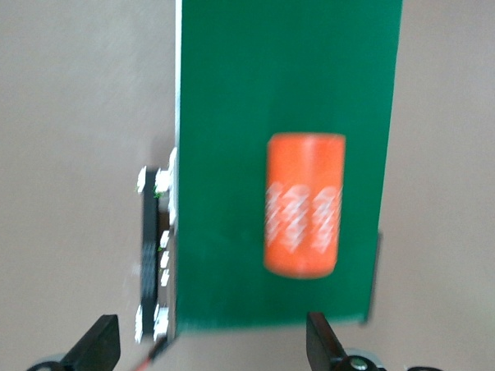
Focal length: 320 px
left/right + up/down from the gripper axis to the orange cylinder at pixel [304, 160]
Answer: It's 0.051m right and 0.084m up.
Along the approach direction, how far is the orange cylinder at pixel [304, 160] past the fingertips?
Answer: 0.032m along the approach axis.
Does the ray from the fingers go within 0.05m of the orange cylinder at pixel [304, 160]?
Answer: No
